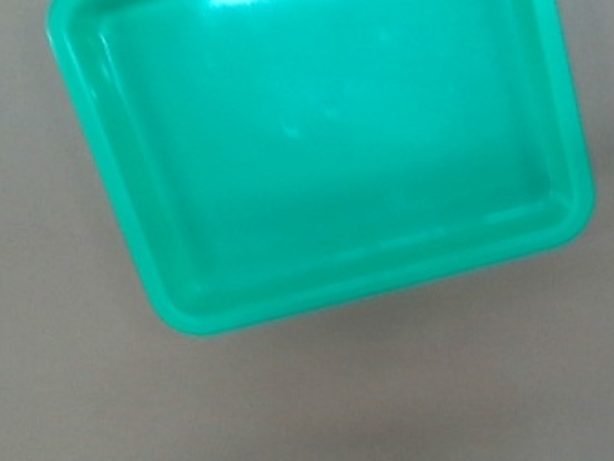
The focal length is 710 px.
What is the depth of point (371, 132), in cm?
51.2
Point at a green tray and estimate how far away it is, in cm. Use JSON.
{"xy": [322, 92], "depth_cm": 50.5}
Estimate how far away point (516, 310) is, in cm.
55.0
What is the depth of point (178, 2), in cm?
49.0
